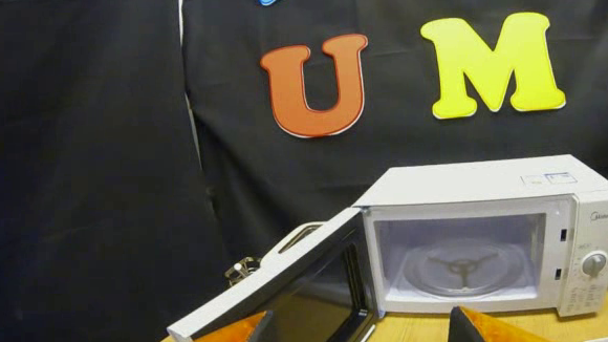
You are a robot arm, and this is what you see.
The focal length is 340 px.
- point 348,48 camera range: 77.5 cm
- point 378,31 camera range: 74.3 cm
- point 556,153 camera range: 60.7 cm
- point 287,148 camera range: 87.5 cm
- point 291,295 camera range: 32.3 cm
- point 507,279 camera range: 44.2 cm
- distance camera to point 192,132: 95.6 cm
